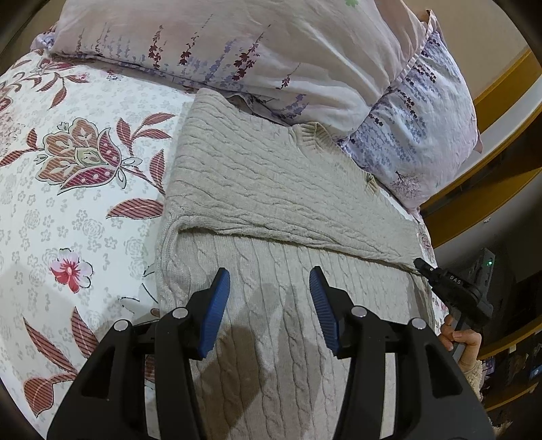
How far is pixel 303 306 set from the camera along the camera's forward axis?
0.481 feet

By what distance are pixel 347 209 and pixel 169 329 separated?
23.6 centimetres

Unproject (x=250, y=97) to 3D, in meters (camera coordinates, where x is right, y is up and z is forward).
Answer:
(-0.024, 0.163, 0.238)

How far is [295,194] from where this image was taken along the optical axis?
19.5 centimetres

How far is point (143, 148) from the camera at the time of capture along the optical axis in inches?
5.35

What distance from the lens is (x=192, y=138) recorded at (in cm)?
14.8

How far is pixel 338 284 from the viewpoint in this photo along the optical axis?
180 millimetres

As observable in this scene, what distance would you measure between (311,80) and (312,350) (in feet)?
0.93

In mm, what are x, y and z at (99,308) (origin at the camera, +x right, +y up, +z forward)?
(-88, -44, 75)

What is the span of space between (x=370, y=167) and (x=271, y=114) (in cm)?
24.7

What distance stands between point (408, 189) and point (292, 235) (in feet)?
1.46

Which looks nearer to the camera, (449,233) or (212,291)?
(212,291)

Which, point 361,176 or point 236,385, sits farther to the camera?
point 361,176

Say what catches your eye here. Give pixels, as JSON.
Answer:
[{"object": "floral bedsheet", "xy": [78, 217]}]

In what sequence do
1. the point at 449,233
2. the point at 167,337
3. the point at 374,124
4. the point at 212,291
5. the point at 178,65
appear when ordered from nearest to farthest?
the point at 167,337
the point at 212,291
the point at 178,65
the point at 374,124
the point at 449,233

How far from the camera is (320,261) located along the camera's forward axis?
0.18 metres

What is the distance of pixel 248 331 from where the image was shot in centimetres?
11.4

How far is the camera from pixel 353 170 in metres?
0.35
